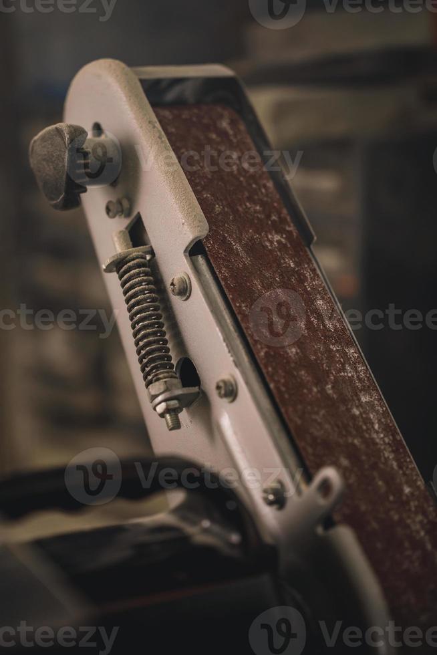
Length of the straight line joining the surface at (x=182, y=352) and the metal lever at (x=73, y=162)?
About 8.5 centimeters.
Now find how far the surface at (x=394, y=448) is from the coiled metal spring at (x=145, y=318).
About 10.2 centimeters.
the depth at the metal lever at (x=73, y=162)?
About 44.4 centimeters.
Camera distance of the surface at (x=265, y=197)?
About 45.3 centimeters.
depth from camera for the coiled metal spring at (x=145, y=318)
About 42.8 centimeters.
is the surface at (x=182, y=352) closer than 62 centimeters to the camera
Yes.
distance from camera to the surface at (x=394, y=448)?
About 41.3 centimeters.
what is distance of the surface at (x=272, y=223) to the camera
About 44.5 centimeters.
